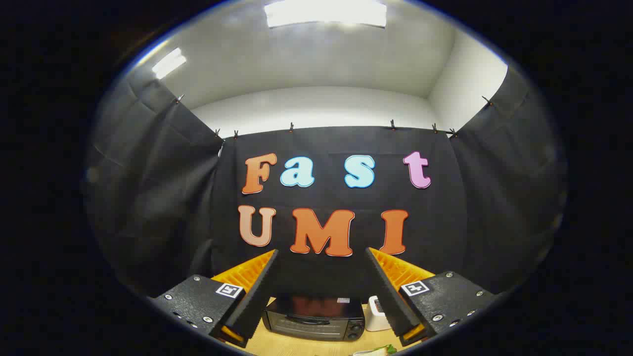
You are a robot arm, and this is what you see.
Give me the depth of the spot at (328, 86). 2160 mm
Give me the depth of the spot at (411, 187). 858 mm
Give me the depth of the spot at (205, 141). 956 mm
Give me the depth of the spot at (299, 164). 1006 mm
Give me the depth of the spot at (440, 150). 929 mm
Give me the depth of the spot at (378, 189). 877 mm
